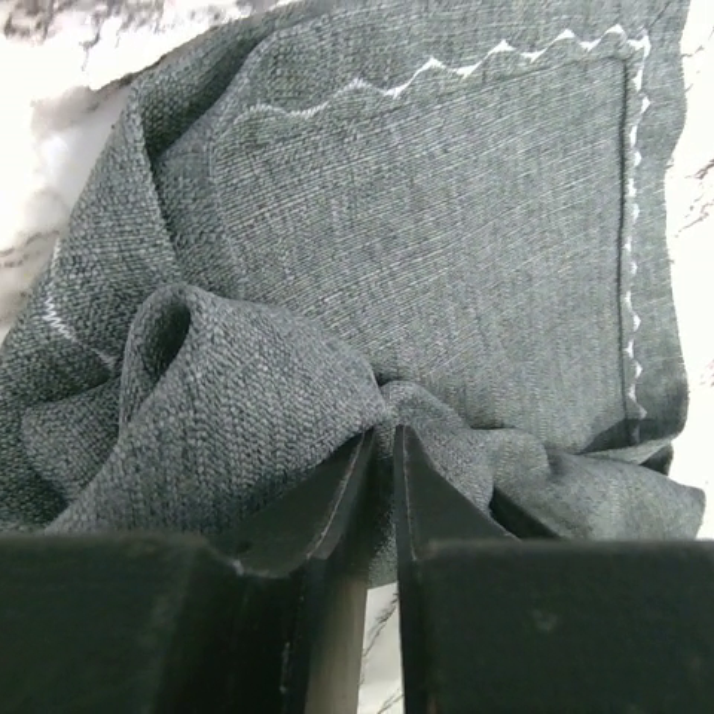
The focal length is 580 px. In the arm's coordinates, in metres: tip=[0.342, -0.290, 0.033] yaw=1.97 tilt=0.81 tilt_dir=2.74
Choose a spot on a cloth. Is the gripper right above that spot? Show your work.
Cloth: at (380, 214)
Going straight down, the gripper lands at: (351, 417)
Gap right in the picture: about 0.009 m
Gap up in the picture: about 0.054 m
Picture right, in the arm's axes = (cos(yaw), sin(yaw)) = (cos(1.97), sin(1.97)) = (-0.389, 0.921)
Picture up, in the arm's axes = (-sin(yaw), cos(yaw)) = (-0.921, -0.389)
Move = gap right * picture right + gap up * picture up = 0.009 * (-0.389, 0.921) + 0.054 * (-0.921, -0.389) = (-0.053, -0.013) m
New position = tip + move = (0.342, -0.290) + (-0.053, -0.013) = (0.289, -0.303) m
Distance to move = sqrt((-0.053)^2 + (-0.013)^2) = 0.055 m
Lined up (within 0.02 m)? 0.055 >= 0.02, so no
